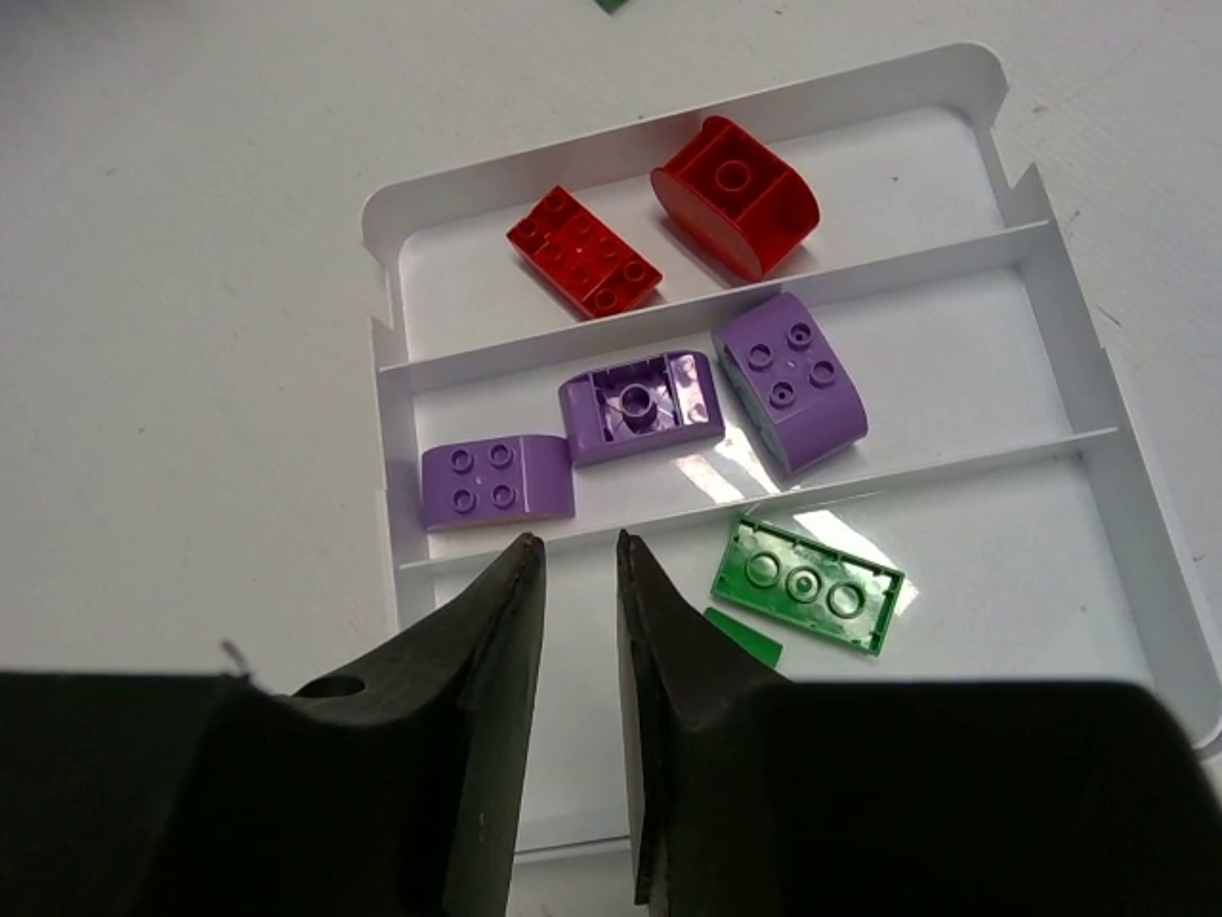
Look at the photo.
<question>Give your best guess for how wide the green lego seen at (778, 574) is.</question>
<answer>3cm</answer>
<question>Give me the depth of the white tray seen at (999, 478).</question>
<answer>29cm</answer>
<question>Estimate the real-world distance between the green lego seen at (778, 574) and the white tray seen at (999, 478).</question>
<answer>9cm</answer>
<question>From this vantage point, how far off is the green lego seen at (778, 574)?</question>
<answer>28cm</answer>
